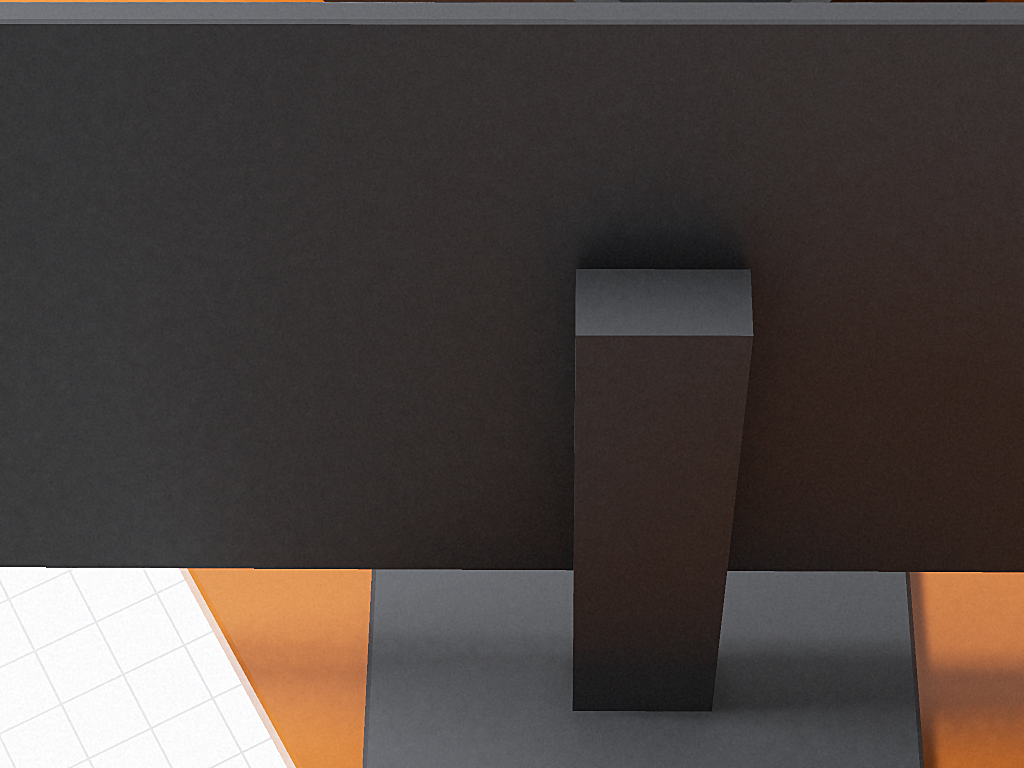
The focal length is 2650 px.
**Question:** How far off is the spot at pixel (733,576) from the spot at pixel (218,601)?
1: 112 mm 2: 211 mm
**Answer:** 2

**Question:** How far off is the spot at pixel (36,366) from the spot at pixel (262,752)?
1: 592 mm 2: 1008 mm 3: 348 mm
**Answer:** 2

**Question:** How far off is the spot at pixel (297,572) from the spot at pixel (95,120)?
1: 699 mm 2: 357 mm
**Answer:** 2

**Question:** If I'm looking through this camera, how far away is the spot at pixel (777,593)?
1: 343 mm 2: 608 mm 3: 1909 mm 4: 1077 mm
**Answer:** 4

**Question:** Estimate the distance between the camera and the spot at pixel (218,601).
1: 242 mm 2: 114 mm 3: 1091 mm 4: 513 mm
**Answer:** 3

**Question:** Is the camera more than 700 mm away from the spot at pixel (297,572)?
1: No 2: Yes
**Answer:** 2

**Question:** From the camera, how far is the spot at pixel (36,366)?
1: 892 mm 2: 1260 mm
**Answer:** 1

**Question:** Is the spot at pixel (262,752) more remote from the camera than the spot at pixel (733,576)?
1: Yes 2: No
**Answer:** 1

